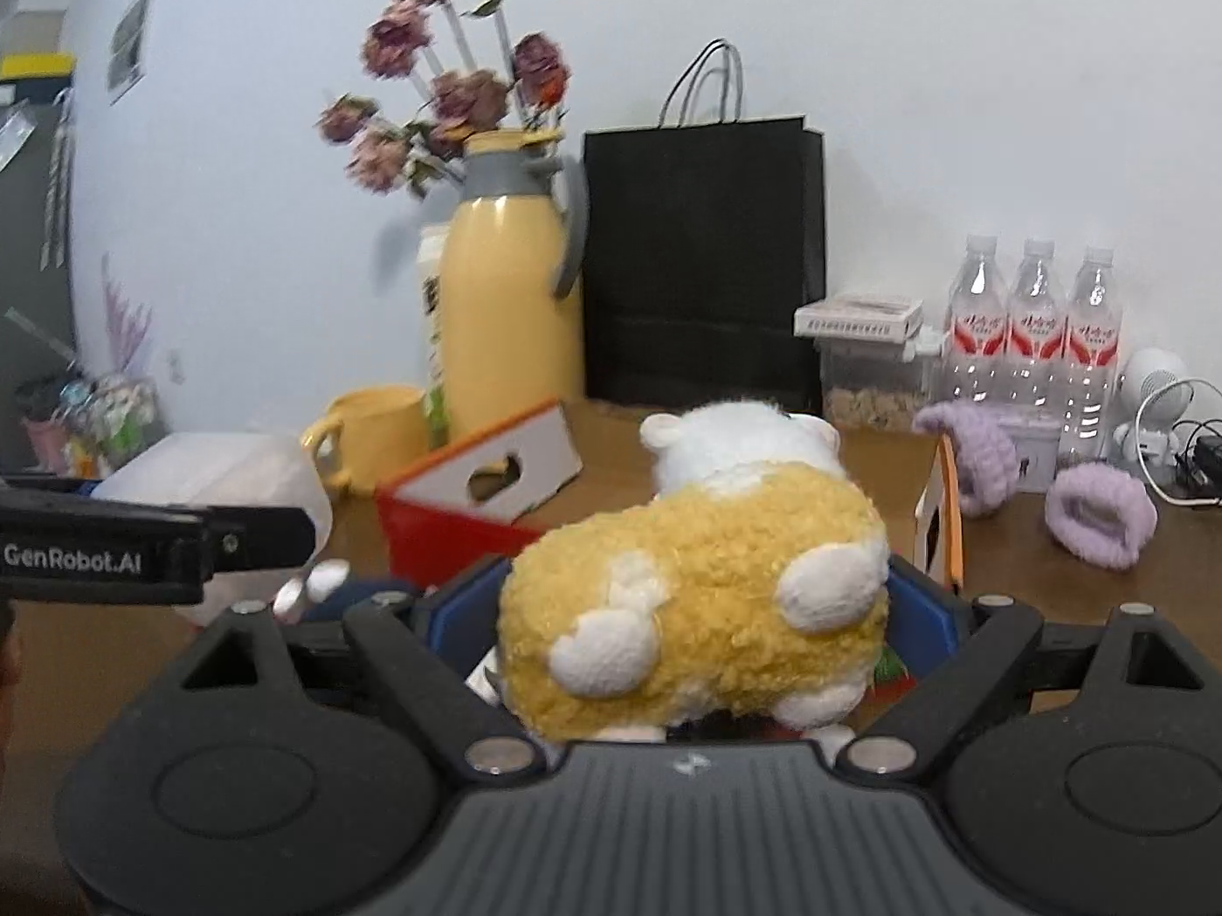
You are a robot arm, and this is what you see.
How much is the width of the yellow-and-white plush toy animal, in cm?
7.2 centimetres
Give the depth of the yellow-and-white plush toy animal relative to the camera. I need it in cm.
11.5 centimetres
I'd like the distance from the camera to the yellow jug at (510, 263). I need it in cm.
53.6 centimetres
